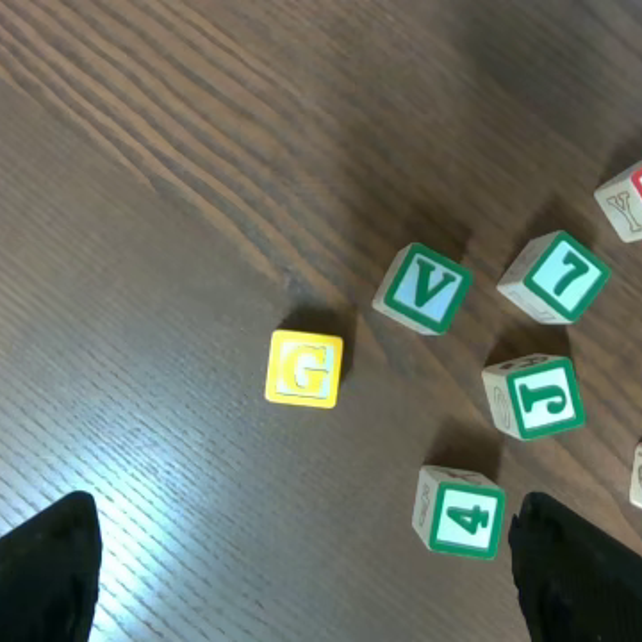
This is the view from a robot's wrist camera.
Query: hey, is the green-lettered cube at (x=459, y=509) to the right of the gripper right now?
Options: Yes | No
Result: Yes
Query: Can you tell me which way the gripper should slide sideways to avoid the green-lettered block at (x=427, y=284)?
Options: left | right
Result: left
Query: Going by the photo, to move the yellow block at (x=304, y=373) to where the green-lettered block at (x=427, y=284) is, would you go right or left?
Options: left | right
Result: right
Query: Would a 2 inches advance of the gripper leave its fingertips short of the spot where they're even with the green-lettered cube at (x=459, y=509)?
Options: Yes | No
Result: Yes
